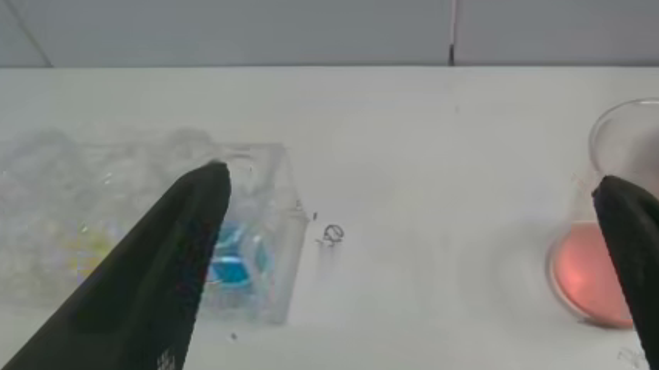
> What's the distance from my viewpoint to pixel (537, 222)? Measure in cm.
32.5 centimetres.
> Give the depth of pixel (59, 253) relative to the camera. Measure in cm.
35.8 centimetres.
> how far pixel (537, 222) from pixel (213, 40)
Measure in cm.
32.7 centimetres.
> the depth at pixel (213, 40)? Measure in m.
0.474 metres.
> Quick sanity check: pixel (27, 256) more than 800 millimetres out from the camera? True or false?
False.
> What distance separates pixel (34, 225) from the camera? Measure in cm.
37.8 centimetres.
